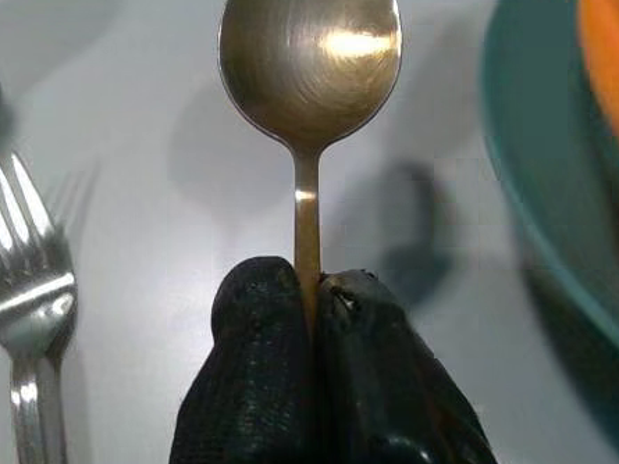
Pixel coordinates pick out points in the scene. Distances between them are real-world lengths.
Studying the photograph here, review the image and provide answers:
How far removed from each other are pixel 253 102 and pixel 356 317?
62 mm

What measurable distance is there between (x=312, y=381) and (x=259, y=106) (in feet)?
0.222

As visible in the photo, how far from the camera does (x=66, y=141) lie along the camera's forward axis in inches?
8.16

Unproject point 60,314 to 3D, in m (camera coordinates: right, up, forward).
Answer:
(-0.072, -0.024, 0.157)

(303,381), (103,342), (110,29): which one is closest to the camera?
(303,381)

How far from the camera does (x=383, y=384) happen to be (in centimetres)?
6.6

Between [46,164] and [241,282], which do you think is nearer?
[241,282]

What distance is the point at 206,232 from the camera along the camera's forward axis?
0.558 ft

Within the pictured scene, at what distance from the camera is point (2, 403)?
0.484ft

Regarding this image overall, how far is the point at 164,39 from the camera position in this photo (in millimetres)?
232

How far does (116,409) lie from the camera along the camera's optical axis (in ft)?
0.470

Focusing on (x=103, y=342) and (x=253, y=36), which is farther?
(x=103, y=342)

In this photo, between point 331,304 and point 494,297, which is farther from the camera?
point 494,297

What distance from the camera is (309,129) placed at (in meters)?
0.120

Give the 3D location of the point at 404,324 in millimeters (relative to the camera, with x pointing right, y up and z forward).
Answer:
(13, -13, 78)

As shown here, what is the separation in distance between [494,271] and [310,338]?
7.7 cm

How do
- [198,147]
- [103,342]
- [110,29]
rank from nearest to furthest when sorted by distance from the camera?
[103,342]
[198,147]
[110,29]

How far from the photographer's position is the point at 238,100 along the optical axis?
12.1 centimetres

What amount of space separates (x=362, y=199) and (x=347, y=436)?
10.8 cm

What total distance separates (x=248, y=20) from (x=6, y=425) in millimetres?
121

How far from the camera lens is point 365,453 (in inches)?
2.37

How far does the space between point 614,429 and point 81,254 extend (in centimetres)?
15.1

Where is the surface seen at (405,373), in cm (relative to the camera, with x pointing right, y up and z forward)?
(1.1, -1.7, 6.8)
